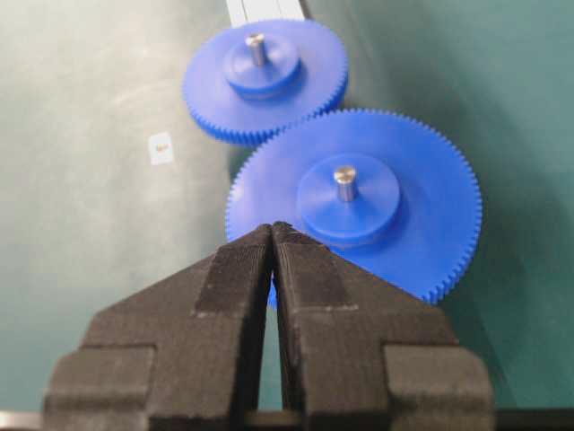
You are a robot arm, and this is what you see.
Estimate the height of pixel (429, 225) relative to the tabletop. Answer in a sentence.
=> It's 0.050 m up.
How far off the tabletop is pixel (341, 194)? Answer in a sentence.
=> Its height is 0.068 m.
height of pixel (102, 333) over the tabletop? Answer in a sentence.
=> Its height is 0.267 m.
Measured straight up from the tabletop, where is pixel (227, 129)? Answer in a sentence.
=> Its height is 0.050 m.
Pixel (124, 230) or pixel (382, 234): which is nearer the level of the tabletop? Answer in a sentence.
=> It's pixel (124, 230).
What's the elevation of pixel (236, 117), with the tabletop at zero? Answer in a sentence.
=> Its height is 0.049 m.
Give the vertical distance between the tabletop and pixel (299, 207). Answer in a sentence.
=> It's 0.060 m up.
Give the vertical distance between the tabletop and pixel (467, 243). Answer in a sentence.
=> Its height is 0.051 m.
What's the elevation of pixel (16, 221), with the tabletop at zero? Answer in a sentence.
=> It's 0.000 m up.
